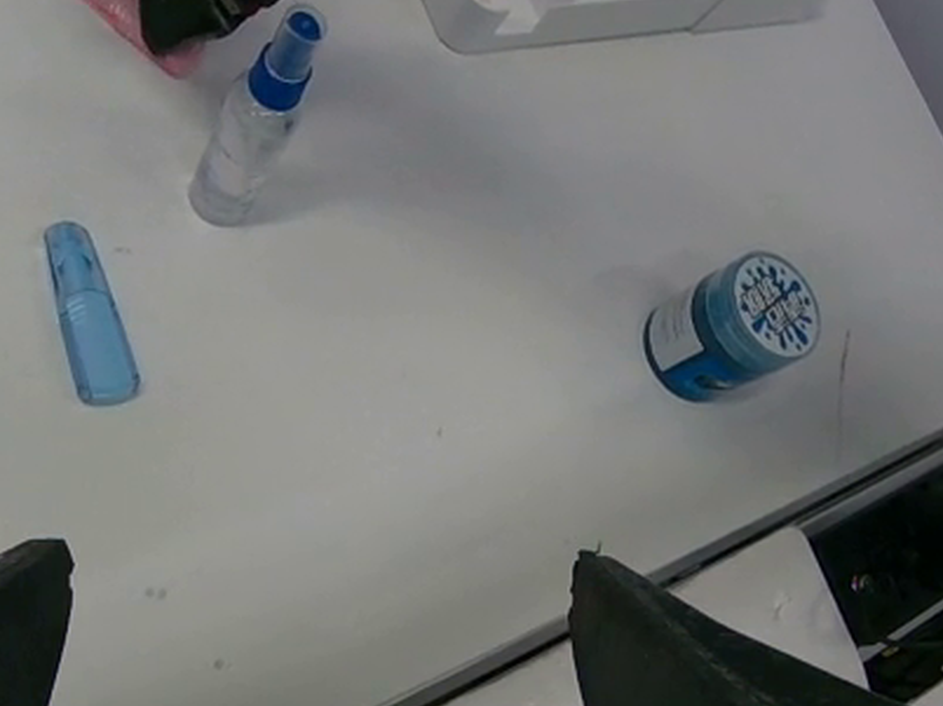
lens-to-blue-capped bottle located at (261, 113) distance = 37.3cm
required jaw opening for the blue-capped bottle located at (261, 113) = 2.8cm
